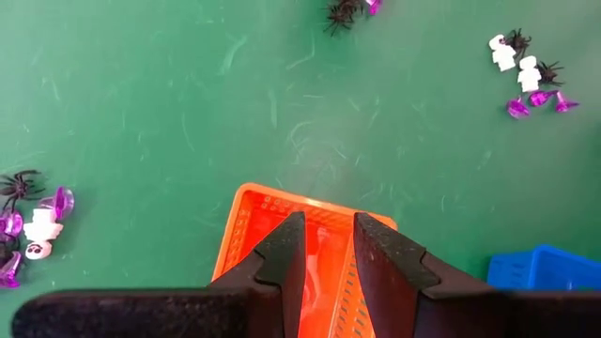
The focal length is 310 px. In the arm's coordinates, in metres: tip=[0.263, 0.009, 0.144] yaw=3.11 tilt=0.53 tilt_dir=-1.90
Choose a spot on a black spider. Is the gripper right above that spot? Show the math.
Black spider: at (17, 191)
Where the gripper would land: (286, 222)
Gap right in the picture ≈ -0.200 m
Gap up in the picture ≈ 0.024 m
Picture right, in the arm's axes = (cos(yaw), sin(yaw)) = (cos(3.11), sin(3.11)) = (-1.000, 0.032)
Picture up, in the arm's axes = (-sin(yaw), cos(yaw)) = (-0.032, -1.000)
Move = gap right × picture right + gap up × picture up = -0.200 × (-1.000, 0.032) + 0.024 × (-0.032, -1.000) = (0.199, -0.030) m
New position = tip + move = (0.263, 0.009) + (0.199, -0.030) = (0.462, -0.021) m
Distance to move = √(0.199² + (-0.030)²) = 0.201 m
Lined up (within 0.02 m)? 0.201 ≥ 0.02, so no
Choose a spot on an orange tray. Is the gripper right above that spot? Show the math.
Orange tray: at (334, 317)
Where the gripper would land: (286, 222)
Gap right in the picture ≈ 0.039 m
Gap up in the picture ≈ -0.078 m
Picture right, in the arm's axes = (cos(yaw), sin(yaw)) = (cos(3.11), sin(3.11)) = (-1.000, 0.032)
Picture up, in the arm's axes = (-sin(yaw), cos(yaw)) = (-0.032, -1.000)
Move = gap right × picture right + gap up × picture up = 0.039 × (-1.000, 0.032) + (-0.078) × (-0.032, -1.000) = (-0.037, 0.079) m
New position = tip + move = (0.263, 0.009) + (-0.037, 0.079) = (0.226, 0.088) m
Distance to move = √((-0.037)² + 0.079²) = 0.087 m
Lined up (within 0.02 m)? 0.087 ≥ 0.02, so no
